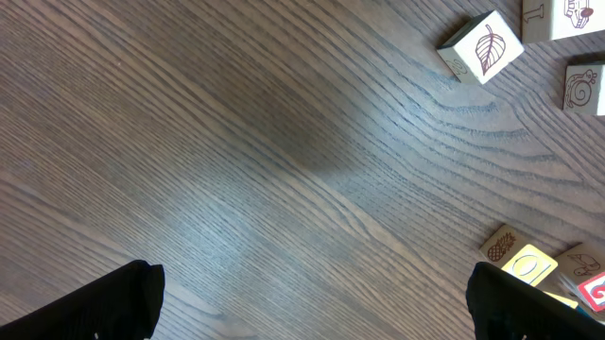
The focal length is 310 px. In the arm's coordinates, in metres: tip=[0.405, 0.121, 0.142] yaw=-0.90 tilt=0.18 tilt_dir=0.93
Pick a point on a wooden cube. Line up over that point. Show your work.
Wooden cube: at (477, 52)
Spot straight below the gripper: (311, 162)
Offset right in the picture ≈ 0.096 m
Offset up in the picture ≈ 0.078 m
Picture right, in the arm's axes = (cos(yaw), sin(yaw)) = (cos(-0.90), sin(-0.90)) = (0.622, -0.783)
Picture up, in the arm's axes = (-sin(yaw), cos(yaw)) = (0.783, 0.622)
Move = offset right × picture right + offset up × picture up = 0.096 × (0.622, -0.783) + 0.078 × (0.783, 0.622) = (0.121, -0.027) m
Goal = tip + move = (0.405, 0.121) + (0.121, -0.027) = (0.526, 0.094) m
Length of the move = √(0.121² + (-0.027)²) = 0.124 m
Lined up already (within 0.02 m)? 0.124 ≥ 0.02, so no
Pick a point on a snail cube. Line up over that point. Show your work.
Snail cube: at (584, 83)
Spot straight below the gripper: (311, 162)
Offset right in the picture ≈ 0.170 m
Offset up in the picture ≈ 0.062 m
Picture right, in the arm's axes = (cos(yaw), sin(yaw)) = (cos(-0.90), sin(-0.90)) = (0.622, -0.783)
Picture up, in the arm's axes = (-sin(yaw), cos(yaw)) = (0.783, 0.622)
Move = offset right × picture right + offset up × picture up = 0.170 × (0.622, -0.783) + 0.062 × (0.783, 0.622) = (0.154, -0.095) m
Goal = tip + move = (0.405, 0.121) + (0.154, -0.095) = (0.559, 0.026) m
Length of the move = √(0.154² + (-0.095)²) = 0.181 m
Lined up already (within 0.02 m)? 0.181 ≥ 0.02, so no
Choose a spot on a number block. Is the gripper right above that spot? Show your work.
Number block: at (507, 249)
Spot straight below the gripper: (311, 162)
Offset right in the picture ≈ 0.145 m
Offset up in the picture ≈ -0.057 m
Picture right, in the arm's axes = (cos(yaw), sin(yaw)) = (cos(-0.90), sin(-0.90)) = (0.622, -0.783)
Picture up, in the arm's axes = (-sin(yaw), cos(yaw)) = (0.783, 0.622)
Move = offset right × picture right + offset up × picture up = 0.145 × (0.622, -0.783) + (-0.057) × (0.783, 0.622) = (0.046, -0.149) m
Goal = tip + move = (0.405, 0.121) + (0.046, -0.149) = (0.451, -0.028) m
Length of the move = √(0.046² + (-0.149)²) = 0.156 m
Lined up (within 0.02 m)? 0.156 ≥ 0.02, so no
